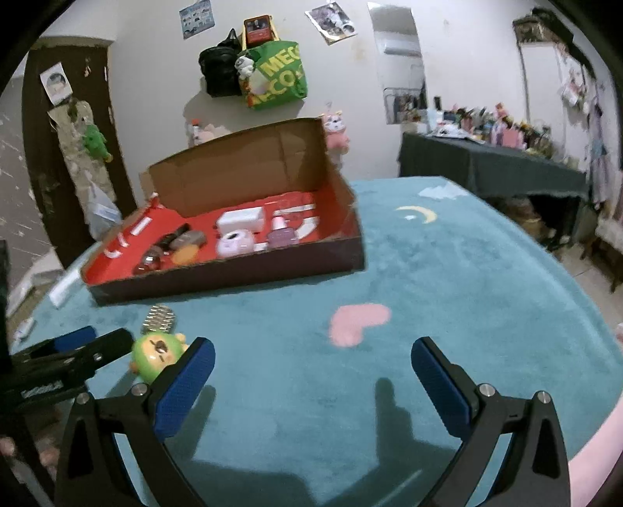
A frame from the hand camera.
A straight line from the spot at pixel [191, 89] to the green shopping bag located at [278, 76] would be 0.571 m long.
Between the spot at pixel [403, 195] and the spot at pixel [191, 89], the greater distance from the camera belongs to the spot at pixel [191, 89].
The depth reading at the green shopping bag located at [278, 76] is 0.882 m.
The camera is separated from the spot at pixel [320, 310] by 0.190 m.
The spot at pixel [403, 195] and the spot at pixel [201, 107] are 1.339 m apart.
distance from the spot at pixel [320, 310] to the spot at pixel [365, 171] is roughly 1.372 m
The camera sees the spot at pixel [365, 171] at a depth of 1.359 m.
